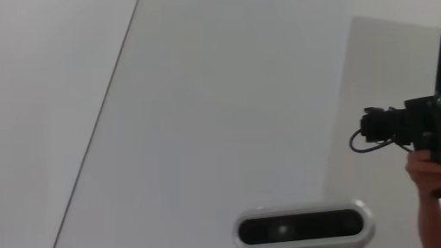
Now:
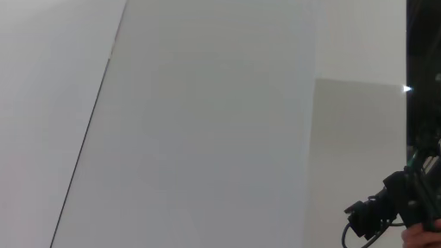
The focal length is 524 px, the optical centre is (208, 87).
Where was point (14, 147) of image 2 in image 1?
[50, 65]
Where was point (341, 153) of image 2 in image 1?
[367, 94]
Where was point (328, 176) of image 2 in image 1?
[351, 116]
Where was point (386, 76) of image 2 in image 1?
[421, 18]
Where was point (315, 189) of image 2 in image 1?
[337, 128]
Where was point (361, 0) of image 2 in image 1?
out of view
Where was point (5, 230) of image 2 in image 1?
[40, 144]
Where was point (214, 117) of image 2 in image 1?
[246, 49]
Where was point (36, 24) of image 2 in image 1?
out of view
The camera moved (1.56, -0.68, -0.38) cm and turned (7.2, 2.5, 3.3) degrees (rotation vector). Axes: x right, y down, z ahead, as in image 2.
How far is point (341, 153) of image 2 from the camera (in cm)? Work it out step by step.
Match in image 1: (367, 94)
Lens distortion: small
Corrected for the turn = (367, 94) rotated by (-7.2, -2.5, -3.3) degrees = (346, 151)
Disparity in x = 346 − 341 = 5 px, too small to triangulate
Estimated depth ≈ 200.0 cm
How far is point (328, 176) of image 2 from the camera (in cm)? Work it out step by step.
Match in image 1: (351, 116)
Lens distortion: small
Corrected for the turn = (351, 116) rotated by (-7.2, -2.5, -3.3) degrees = (332, 174)
Disparity in x = 332 − 328 = 4 px, too small to triangulate
Estimated depth ≈ 196.7 cm
